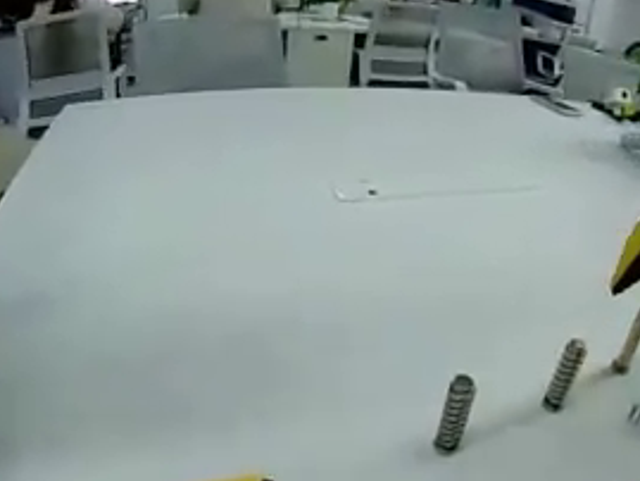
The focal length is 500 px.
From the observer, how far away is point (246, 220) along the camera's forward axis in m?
0.55

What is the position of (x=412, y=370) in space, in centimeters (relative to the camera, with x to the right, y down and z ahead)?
(6.5, 9.4, 35.2)

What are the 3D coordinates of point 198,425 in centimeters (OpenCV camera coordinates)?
(-8.3, 11.5, 30.4)

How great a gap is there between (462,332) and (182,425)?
230 millimetres

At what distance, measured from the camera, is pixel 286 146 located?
2.541 ft

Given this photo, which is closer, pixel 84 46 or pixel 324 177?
pixel 324 177

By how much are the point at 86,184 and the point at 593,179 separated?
0.78 meters

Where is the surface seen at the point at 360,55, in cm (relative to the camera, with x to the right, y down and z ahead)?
(21.3, -116.6, 304.4)

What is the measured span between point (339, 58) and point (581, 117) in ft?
6.65

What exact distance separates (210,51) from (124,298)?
3.386ft

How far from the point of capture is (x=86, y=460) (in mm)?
271

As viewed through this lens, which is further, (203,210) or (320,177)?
(320,177)

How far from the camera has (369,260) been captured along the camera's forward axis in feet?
1.60

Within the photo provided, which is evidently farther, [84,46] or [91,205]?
[84,46]

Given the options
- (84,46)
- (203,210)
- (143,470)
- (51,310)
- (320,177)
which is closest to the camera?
(143,470)

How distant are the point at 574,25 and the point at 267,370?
22.725 feet

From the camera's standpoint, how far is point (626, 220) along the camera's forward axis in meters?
0.60

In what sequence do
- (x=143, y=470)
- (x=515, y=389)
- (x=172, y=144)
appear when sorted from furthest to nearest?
(x=172, y=144)
(x=515, y=389)
(x=143, y=470)

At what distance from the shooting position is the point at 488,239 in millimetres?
537

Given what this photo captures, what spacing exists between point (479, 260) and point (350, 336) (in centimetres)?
18.5

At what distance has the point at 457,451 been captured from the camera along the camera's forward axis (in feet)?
0.94

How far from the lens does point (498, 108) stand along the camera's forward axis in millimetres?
1135

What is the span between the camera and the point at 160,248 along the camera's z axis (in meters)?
0.49
